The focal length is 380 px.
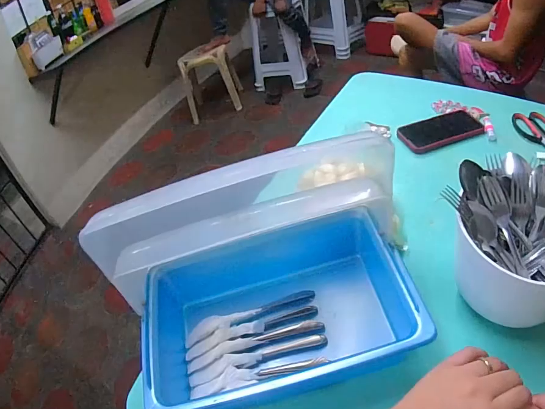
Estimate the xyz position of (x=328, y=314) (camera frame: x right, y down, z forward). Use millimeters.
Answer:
(69, 138, 456)

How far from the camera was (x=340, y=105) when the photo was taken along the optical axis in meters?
0.792

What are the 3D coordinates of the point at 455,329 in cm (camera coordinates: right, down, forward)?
(21.5, 14.7, 39.1)

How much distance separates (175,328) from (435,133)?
55.7 cm

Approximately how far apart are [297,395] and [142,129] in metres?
2.325

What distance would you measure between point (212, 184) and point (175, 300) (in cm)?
22.1

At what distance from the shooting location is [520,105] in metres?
0.673

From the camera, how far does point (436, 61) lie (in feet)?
4.102

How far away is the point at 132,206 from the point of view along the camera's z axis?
1.061ft

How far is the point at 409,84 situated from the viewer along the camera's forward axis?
81.1 centimetres

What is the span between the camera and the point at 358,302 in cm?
45.4

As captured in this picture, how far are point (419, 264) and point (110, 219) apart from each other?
386 millimetres

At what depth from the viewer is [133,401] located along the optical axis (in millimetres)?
413

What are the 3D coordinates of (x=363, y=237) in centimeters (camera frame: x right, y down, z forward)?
(11.2, 4.0, 45.6)

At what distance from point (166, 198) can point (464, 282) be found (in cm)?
33.5

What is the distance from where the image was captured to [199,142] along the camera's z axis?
227.5cm

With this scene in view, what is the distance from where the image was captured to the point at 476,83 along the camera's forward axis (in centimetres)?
117.7
